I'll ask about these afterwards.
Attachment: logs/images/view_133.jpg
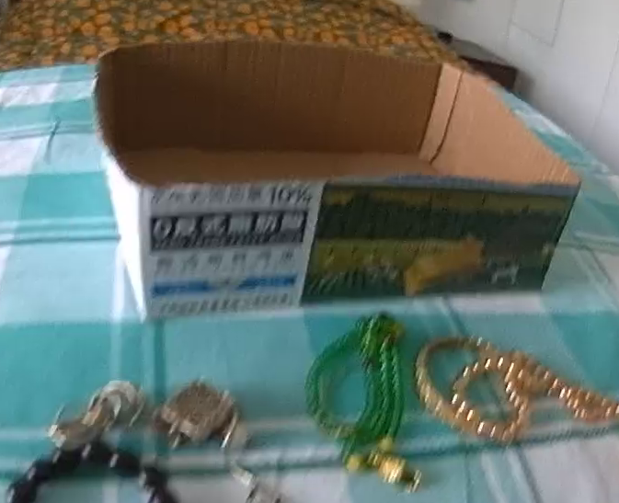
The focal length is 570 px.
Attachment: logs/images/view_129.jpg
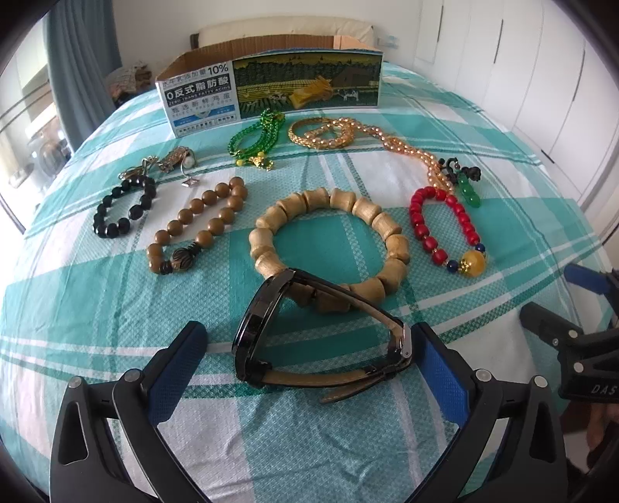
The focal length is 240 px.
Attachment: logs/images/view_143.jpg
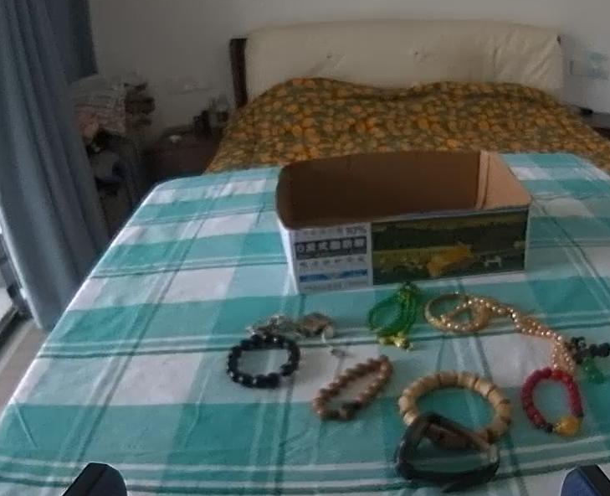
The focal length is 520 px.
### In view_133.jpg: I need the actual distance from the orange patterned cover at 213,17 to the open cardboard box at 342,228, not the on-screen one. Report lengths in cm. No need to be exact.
188

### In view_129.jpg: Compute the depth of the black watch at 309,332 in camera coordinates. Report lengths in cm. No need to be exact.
11

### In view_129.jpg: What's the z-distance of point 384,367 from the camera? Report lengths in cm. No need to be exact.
9

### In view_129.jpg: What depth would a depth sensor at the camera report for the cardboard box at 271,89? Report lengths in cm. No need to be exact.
23

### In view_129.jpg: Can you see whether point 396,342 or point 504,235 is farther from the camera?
point 504,235

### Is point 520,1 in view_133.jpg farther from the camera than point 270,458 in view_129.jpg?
yes

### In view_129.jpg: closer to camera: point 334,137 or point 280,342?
point 280,342

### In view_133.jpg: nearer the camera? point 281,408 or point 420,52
point 281,408

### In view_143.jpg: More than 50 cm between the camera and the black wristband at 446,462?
no

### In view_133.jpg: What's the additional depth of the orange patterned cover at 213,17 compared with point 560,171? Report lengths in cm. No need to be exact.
157

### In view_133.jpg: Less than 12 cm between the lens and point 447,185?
no

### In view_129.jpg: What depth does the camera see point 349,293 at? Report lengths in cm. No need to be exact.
10

